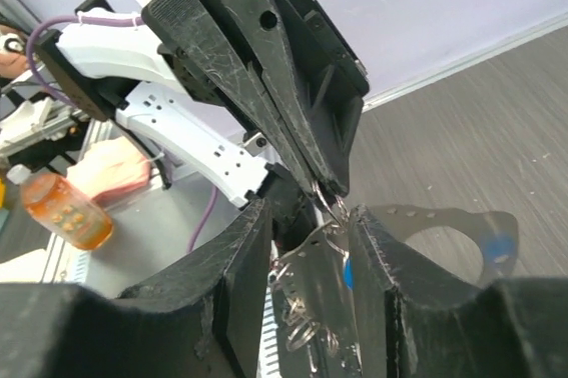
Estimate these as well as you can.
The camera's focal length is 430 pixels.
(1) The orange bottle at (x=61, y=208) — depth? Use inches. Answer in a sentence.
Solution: The z-distance from the camera to the orange bottle at (x=61, y=208) is 29.9 inches.
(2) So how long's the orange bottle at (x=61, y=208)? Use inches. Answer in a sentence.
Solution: The longest measurement of the orange bottle at (x=61, y=208) is around 8.0 inches.
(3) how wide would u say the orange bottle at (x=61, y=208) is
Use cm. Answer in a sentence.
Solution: The estimated width of the orange bottle at (x=61, y=208) is 8.2 centimeters.
